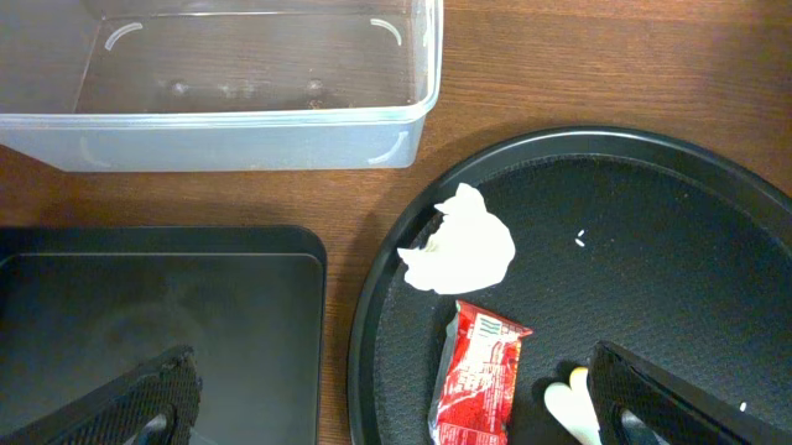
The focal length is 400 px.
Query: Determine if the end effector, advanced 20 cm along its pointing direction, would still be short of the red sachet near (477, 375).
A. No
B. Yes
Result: A
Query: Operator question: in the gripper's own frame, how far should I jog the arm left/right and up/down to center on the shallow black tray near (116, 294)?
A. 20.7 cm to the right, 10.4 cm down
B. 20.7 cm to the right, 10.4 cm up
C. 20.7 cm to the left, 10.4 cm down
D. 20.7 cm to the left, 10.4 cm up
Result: C
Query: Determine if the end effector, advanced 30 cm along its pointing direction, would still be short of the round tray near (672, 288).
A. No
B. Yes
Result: A
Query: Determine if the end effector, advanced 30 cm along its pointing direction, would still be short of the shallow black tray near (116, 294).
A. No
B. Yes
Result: A
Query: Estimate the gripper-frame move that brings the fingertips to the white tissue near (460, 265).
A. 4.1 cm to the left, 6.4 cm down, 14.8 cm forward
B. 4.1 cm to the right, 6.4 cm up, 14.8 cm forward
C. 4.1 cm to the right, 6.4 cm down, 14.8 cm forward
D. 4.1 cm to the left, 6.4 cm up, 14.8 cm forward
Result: C
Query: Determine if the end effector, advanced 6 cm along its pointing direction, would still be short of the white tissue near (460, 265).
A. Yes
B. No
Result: A
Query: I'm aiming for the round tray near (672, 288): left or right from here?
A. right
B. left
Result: A
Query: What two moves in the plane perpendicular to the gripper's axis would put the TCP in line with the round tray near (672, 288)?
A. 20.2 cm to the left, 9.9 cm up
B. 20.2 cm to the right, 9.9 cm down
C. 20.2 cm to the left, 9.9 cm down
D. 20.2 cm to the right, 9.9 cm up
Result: B
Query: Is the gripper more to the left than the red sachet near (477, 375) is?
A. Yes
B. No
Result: A
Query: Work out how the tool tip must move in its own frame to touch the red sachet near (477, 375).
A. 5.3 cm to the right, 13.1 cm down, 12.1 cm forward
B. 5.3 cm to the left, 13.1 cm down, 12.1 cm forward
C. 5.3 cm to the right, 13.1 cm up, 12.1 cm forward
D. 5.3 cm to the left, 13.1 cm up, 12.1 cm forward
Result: A
